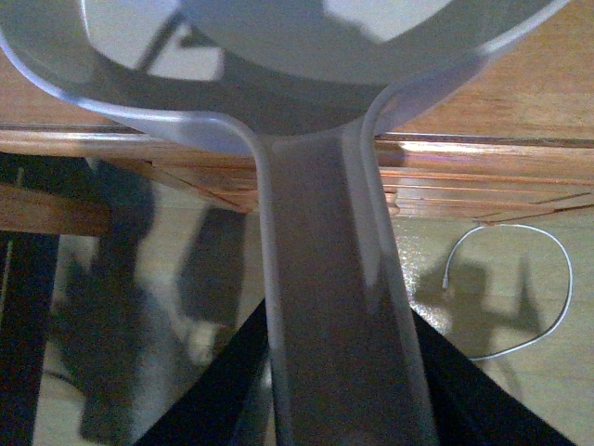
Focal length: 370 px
From the viewpoint of this photo, point (271, 220) is 83 millimeters away.
Measured point to point, point (154, 362) and point (391, 289) are 694 millimeters apart.
Point (154, 362) is at a depth of 668 millimeters.
The distance between the lens and point (354, 241) is 86 millimeters.
Given point (115, 410) and point (391, 289), the farther one from the lens is point (115, 410).
The distance from the camera to point (171, 229) is 683 millimeters.
